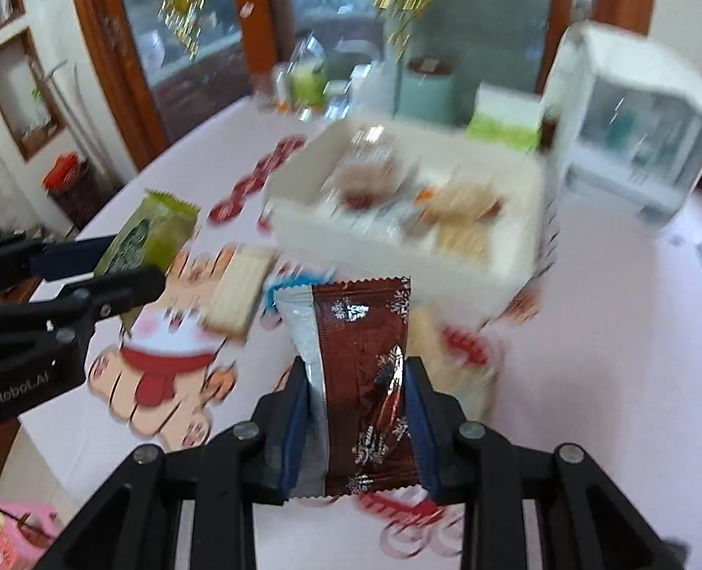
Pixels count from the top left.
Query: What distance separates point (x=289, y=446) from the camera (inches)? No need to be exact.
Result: 3 in
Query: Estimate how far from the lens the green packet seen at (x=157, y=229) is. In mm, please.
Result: 142 mm
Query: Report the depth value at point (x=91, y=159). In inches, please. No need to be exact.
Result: 46 in
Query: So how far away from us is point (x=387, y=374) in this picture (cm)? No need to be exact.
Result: 11 cm
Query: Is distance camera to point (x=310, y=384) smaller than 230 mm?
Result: Yes
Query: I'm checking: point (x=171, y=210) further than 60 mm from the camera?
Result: Yes
